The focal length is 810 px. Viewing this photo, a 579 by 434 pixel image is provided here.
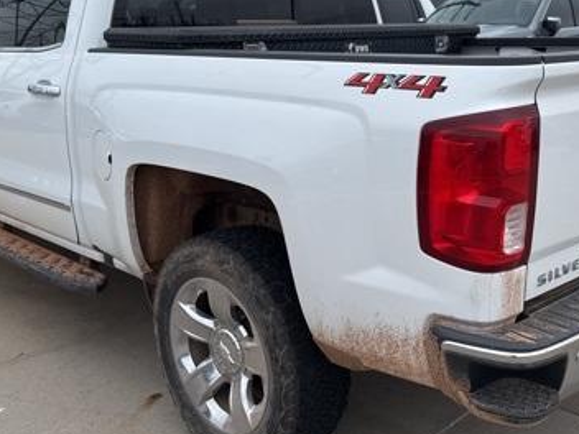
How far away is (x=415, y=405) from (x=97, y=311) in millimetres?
2102

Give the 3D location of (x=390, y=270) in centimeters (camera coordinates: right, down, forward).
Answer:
(29, 15, 231)

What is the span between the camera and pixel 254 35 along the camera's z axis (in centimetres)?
348

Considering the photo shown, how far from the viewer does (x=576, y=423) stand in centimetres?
333

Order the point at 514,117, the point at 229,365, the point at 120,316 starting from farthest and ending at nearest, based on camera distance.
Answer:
the point at 120,316 > the point at 229,365 > the point at 514,117

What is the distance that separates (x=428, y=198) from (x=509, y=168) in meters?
0.23

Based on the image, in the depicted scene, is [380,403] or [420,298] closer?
[420,298]

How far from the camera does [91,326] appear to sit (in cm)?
458

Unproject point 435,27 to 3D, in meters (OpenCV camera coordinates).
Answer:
(0.80, -1.04, 4.36)

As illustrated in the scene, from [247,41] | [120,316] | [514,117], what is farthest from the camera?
[120,316]

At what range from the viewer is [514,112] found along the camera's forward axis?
6.92 feet

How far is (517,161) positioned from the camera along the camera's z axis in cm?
213

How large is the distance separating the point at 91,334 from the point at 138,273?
3.70 feet

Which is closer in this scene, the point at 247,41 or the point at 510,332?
the point at 510,332

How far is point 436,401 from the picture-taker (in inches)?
141

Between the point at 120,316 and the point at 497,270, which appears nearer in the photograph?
the point at 497,270

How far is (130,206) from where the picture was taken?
328cm

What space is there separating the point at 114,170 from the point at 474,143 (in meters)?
1.65

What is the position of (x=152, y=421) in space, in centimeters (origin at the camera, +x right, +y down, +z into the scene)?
(-58, 87, 351)

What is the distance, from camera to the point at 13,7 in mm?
4167

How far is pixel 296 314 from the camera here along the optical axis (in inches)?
108

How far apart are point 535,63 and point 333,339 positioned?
3.40 feet

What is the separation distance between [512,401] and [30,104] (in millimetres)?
2583
